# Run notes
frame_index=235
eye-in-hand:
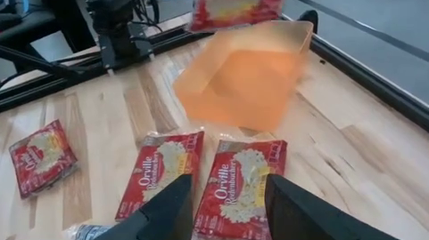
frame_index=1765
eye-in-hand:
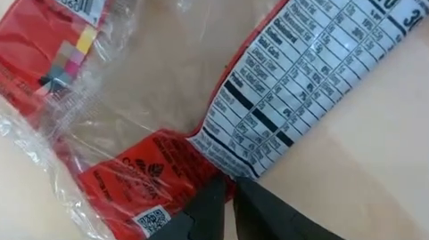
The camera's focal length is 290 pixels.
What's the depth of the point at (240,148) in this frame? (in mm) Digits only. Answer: 101
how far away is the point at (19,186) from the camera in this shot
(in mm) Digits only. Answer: 114
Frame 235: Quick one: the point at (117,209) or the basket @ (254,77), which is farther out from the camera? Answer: basket @ (254,77)
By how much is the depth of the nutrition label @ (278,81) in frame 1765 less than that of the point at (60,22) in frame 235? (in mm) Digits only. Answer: 859
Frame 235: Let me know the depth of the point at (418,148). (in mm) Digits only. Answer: 404
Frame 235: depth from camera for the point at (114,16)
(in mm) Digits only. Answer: 636
